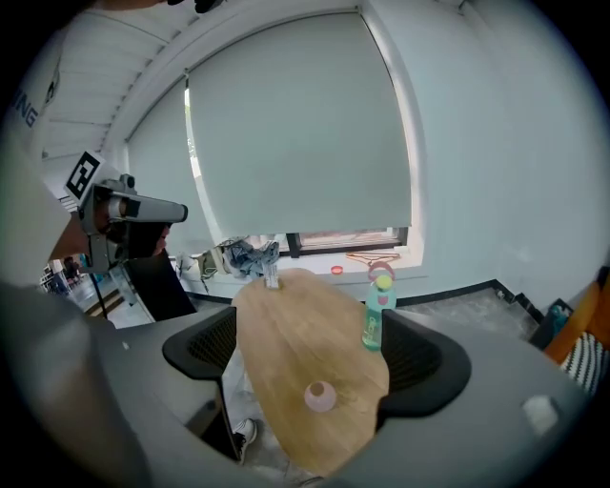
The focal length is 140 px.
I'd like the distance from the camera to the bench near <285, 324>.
It's 52.4 centimetres away.

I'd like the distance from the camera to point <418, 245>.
It's 82.3 centimetres away.

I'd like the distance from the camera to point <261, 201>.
It's 106.6 centimetres away.

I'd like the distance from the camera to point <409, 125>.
It's 62.6 centimetres away.

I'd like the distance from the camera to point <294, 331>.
It's 48.8 centimetres away.

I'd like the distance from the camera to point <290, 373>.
It's 33.6 centimetres away.

